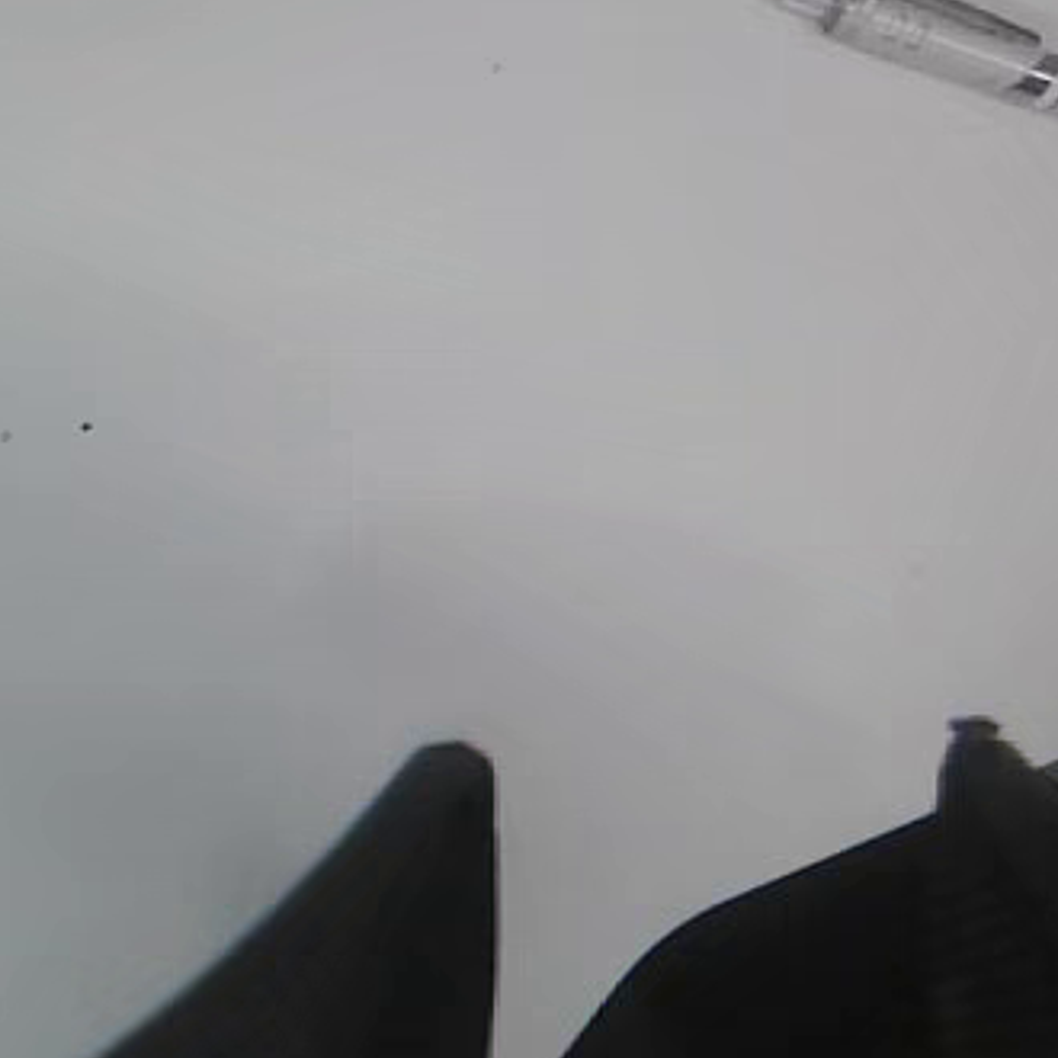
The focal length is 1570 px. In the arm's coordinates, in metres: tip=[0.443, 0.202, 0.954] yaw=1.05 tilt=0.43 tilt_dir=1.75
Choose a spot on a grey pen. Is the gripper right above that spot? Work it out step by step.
Grey pen: at (883, 14)
Where the gripper would land: (373, 516)
Error right in the image: about 0.100 m
Error up in the image: about 0.097 m
Image right, in the arm's axes = (cos(yaw), sin(yaw)) = (cos(1.05), sin(1.05)) = (0.498, 0.867)
Image up, in the arm's axes = (-sin(yaw), cos(yaw)) = (-0.867, 0.498)
Move = error right * image right + error up * image up = 0.100 * (0.498, 0.867) + 0.097 * (-0.867, 0.498) = (-0.034, 0.135) m
New position = tip + move = (0.443, 0.202) + (-0.034, 0.135) = (0.409, 0.337) m
Length of the move = sqrt((-0.034)^2 + 0.135^2) = 0.139 m
Lined up (within 0.02 m)? 0.139 >= 0.02, so no
